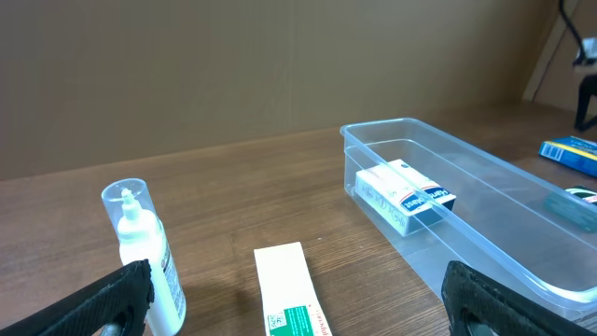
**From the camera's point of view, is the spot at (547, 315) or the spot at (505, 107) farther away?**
The spot at (505, 107).

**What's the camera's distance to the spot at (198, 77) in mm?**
Somewhere near 539 mm.

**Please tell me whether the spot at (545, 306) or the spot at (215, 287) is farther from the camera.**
I think the spot at (215, 287).

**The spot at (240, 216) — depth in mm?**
It's about 412 mm away.

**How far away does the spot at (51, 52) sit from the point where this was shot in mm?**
Around 442 mm.

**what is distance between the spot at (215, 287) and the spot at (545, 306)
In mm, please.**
~271 mm

